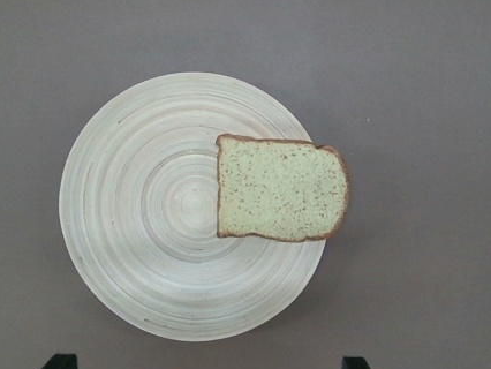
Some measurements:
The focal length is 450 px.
In the photo, is the plate at (140, 185) right or left of the bread at (284, 188)?

left

Quick question: up or down in the image to get the gripper away from the plate at (140, 185)?

down

